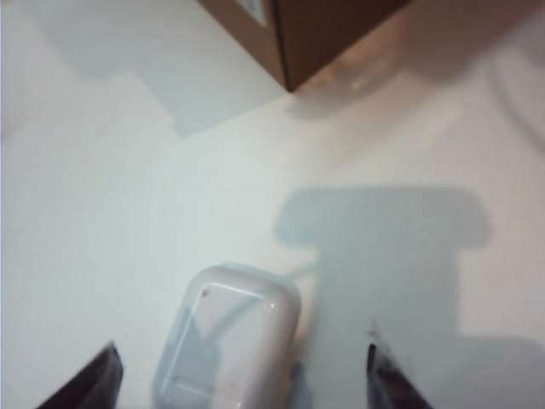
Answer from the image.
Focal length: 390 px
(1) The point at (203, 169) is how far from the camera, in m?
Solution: 0.18 meters.
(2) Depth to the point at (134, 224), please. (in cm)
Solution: 18 centimeters.
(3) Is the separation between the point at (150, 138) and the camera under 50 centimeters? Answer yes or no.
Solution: Yes.
